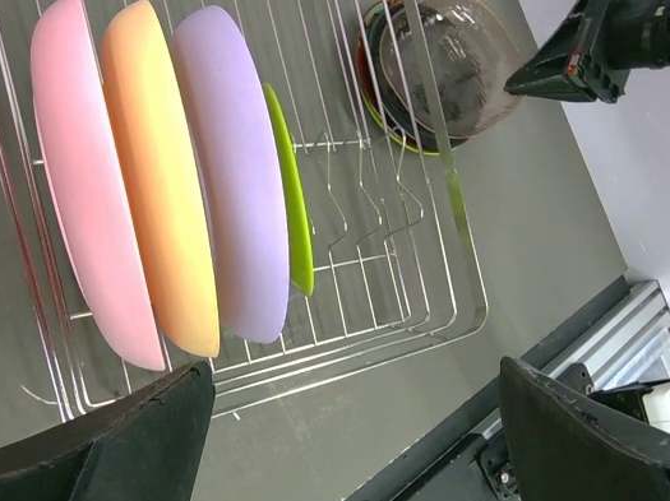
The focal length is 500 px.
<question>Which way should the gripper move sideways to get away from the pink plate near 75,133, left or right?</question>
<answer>Right</answer>
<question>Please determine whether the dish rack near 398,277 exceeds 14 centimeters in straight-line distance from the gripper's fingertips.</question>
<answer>Yes</answer>
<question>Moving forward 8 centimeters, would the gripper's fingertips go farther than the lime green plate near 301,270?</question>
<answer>No</answer>
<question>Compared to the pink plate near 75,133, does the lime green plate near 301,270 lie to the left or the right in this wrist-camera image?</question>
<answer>Right</answer>
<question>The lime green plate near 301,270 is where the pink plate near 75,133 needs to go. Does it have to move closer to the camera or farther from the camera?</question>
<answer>Farther</answer>
